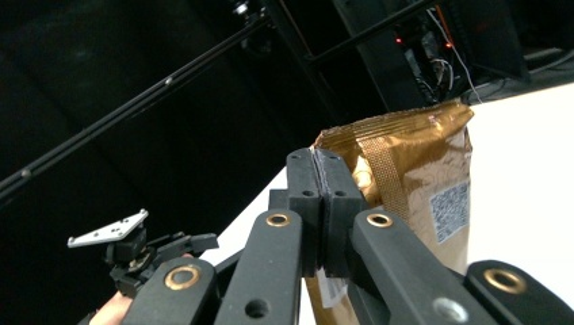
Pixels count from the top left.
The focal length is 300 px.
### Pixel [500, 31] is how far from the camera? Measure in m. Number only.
1.416

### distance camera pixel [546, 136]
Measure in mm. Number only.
334

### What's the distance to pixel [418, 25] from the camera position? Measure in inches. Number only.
72.2

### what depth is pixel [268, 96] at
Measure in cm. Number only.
156.8

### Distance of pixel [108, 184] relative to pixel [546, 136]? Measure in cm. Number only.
127.9

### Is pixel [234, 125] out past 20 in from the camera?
Yes

